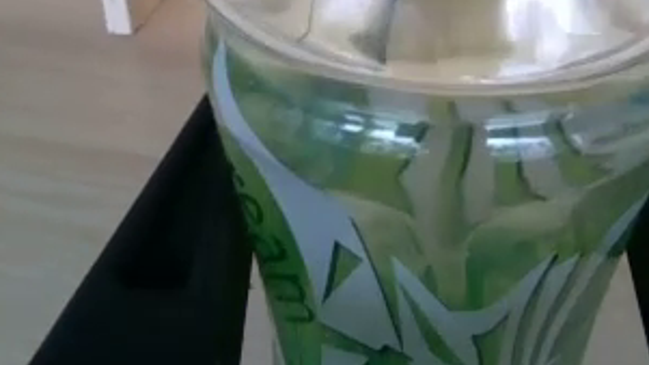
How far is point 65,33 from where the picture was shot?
486 mm

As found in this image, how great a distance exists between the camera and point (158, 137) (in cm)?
40.1

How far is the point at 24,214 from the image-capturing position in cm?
35.7

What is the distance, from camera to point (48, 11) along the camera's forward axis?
51.0 centimetres

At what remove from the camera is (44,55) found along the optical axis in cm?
46.7

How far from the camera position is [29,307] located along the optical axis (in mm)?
318

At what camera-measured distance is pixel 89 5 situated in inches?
20.40

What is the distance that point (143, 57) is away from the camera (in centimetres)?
46.1
